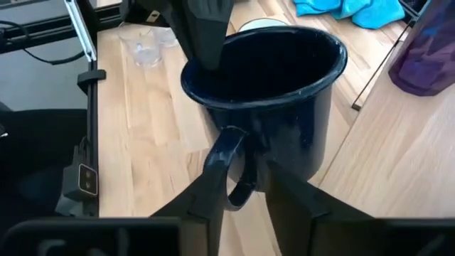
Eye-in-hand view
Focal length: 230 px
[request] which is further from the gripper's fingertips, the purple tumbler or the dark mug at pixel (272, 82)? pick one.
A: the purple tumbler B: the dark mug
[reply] A: the purple tumbler
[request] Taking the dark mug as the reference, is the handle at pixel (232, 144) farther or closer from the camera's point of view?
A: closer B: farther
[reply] A: closer
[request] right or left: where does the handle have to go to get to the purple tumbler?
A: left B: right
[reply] B: right
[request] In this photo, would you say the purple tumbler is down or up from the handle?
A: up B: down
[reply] A: up
